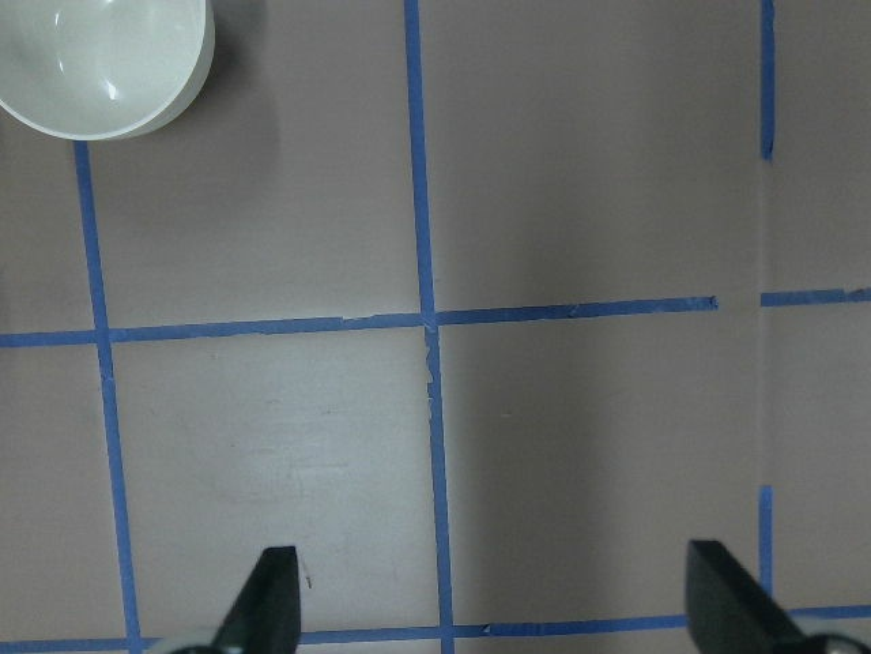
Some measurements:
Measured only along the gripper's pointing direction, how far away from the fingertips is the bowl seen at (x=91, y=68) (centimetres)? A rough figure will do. About 30 centimetres.
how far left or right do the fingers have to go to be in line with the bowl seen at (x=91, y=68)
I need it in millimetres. Left: 258 millimetres.
